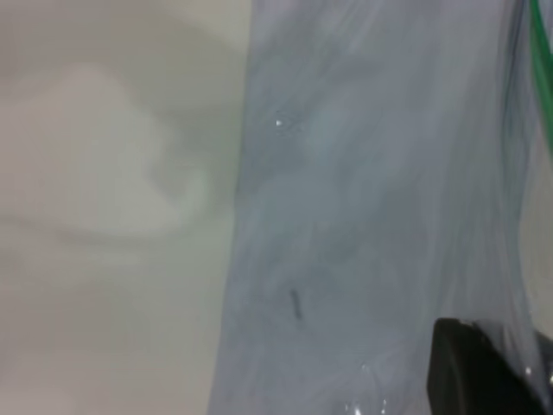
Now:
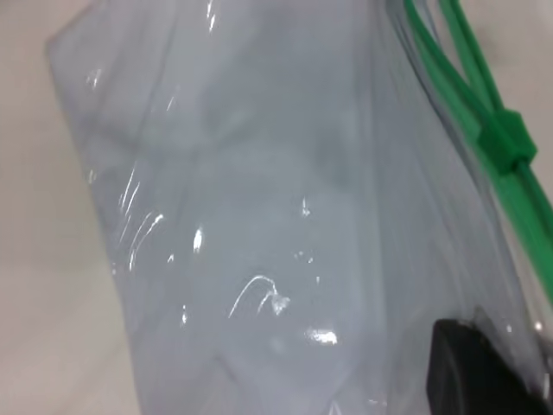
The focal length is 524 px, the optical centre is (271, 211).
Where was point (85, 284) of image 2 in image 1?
out of view
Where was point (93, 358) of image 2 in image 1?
out of view
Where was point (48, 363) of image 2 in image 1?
out of view
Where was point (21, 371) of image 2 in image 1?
out of view
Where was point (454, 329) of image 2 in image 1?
on the gripper
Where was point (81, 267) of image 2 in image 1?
out of view
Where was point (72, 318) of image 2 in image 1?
out of view
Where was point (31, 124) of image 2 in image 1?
out of view
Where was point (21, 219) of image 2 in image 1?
out of view
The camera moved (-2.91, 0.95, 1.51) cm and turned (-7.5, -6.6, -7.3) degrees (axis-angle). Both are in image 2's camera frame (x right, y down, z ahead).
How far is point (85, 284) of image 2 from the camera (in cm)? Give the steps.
Same point in image 1: out of view, so can't triangulate
Depth ≈ 29.5 cm
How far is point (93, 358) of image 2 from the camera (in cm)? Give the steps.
Same point in image 1: out of view, so can't triangulate
Depth ≈ 28.1 cm
